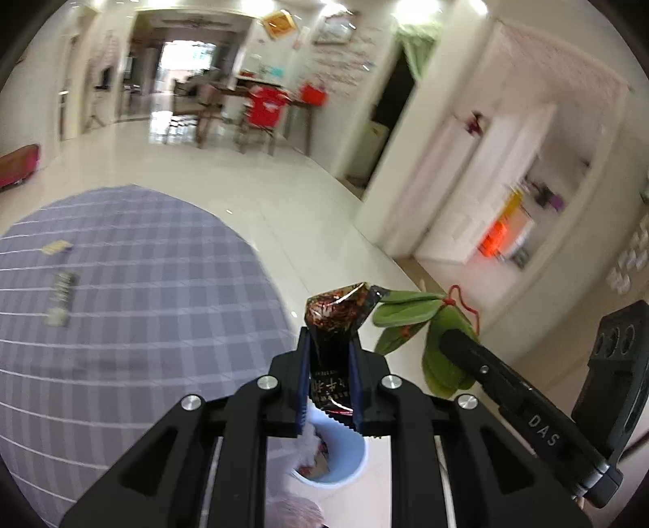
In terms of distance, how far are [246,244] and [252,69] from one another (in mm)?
4443

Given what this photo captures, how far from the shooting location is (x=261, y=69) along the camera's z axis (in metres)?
3.07

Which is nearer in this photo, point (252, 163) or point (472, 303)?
point (472, 303)

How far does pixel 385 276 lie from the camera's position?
1645 mm

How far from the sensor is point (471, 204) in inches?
68.31

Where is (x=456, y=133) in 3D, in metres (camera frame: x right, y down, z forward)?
(0.804, -0.854, 1.210)

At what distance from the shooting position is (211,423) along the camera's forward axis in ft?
0.17

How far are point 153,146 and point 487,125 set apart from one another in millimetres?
3138

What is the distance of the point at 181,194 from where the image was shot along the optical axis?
60.43 inches

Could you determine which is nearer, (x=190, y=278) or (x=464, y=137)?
(x=190, y=278)

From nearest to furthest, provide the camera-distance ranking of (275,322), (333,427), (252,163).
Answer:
1. (275,322)
2. (333,427)
3. (252,163)

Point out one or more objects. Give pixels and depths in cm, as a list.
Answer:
- dark brown foil snack wrapper [335,309]: 9.8 cm
- purple plaid cloth [142,325]: 18.1 cm
- light blue trash bin [359,455]: 56.7 cm
- white cabinet [487,195]: 171.8 cm

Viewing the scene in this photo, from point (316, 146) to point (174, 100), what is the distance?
190.7cm

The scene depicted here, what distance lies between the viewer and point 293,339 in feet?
0.77

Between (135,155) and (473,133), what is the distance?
2.91 metres

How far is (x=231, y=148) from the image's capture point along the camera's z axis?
2.50 meters

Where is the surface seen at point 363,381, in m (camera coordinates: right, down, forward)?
(0.011, 0.033, 0.070)

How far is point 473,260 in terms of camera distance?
254.3 cm
